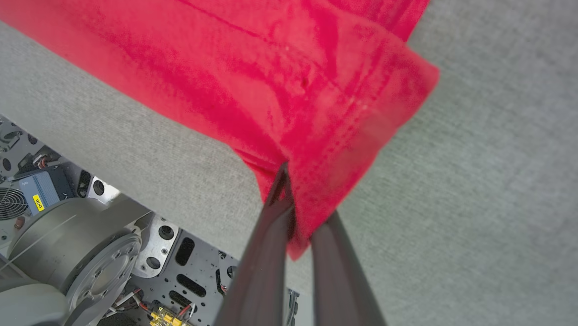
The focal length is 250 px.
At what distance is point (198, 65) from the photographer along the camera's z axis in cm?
10.5

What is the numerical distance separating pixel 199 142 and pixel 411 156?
0.336 feet

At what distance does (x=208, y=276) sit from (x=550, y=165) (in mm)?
450

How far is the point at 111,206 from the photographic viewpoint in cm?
35.4

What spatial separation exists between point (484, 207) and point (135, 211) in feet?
1.348

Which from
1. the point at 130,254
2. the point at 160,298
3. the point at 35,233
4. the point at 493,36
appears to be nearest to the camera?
the point at 493,36

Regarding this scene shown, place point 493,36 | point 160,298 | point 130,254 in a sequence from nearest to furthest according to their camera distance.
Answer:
1. point 493,36
2. point 130,254
3. point 160,298

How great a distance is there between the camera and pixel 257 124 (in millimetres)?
107

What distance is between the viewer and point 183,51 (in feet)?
0.343

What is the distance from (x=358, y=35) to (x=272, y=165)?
6.3 centimetres

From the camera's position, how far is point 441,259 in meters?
0.116

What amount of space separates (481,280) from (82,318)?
1.390ft

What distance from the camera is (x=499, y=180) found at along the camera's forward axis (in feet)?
0.324

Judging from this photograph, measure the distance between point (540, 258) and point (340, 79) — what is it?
0.124m

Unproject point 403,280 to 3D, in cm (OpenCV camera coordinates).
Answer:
(6.0, 6.1, 12.5)

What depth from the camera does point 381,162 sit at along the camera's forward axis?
108 millimetres

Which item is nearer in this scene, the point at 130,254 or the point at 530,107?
the point at 530,107

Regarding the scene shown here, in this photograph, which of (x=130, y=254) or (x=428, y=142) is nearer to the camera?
(x=428, y=142)

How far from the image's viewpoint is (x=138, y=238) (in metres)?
0.362

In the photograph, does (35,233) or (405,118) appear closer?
(405,118)

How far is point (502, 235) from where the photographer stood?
10.5 cm

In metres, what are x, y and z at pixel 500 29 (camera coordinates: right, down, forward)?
(0.078, -0.049, 0.082)

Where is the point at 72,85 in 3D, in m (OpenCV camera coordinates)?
(-0.124, -0.044, 0.135)
